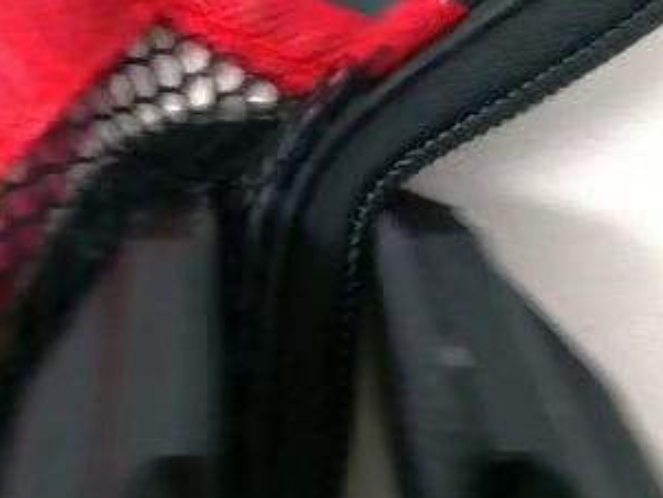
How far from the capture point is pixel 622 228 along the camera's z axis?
100 millimetres

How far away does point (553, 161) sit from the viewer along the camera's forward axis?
99mm

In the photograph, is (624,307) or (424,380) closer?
(424,380)

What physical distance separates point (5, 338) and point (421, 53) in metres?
0.048

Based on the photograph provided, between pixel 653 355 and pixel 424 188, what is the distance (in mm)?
30

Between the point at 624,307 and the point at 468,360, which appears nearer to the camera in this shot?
the point at 468,360

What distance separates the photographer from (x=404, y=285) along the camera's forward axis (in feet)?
0.246

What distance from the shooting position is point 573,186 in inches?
3.98

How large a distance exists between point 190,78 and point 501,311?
1.49 inches

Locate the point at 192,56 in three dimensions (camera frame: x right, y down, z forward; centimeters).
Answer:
(-1.4, -2.0, 8.7)

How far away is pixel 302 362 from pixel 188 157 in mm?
23

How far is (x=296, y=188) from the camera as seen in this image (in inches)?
3.31

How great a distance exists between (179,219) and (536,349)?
32 mm

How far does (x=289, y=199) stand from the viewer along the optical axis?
0.084 metres

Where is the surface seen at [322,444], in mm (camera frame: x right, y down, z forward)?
(-1, 18, 86)

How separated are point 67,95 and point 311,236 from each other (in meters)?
0.028

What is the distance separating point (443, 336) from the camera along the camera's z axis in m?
0.072

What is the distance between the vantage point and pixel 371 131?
0.086 metres

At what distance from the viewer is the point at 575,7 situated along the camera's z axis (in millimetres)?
87

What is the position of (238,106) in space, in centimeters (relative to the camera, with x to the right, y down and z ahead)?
(-0.9, -1.4, 8.8)

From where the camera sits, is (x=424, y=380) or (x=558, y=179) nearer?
(x=424, y=380)
